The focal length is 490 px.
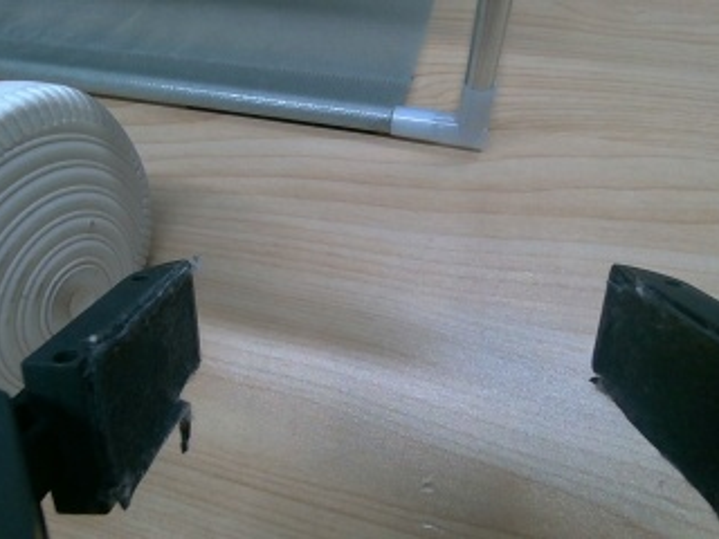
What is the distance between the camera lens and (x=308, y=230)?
168 mm

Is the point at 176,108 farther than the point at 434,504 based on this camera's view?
Yes

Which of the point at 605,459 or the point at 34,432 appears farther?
the point at 605,459

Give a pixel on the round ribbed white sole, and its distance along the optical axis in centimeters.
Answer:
(3, 236), 10.5 centimeters

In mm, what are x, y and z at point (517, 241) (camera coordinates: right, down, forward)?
(53, -9, 163)

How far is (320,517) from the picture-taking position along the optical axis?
4.72 inches

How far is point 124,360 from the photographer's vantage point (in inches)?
2.76

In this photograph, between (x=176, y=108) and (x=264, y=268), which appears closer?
(x=264, y=268)

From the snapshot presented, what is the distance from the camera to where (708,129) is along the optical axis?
7.41 inches

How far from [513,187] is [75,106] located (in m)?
0.138

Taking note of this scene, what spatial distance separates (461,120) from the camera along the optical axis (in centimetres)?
17.8

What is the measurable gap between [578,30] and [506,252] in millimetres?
133

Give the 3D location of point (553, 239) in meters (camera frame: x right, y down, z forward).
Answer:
(0.065, -0.010, 0.163)

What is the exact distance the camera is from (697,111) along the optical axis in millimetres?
194

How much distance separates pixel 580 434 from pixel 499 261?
0.056m

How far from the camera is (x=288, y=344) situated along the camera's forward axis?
0.477 feet

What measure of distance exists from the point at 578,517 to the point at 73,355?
0.117 meters

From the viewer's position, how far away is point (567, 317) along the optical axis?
0.483 feet
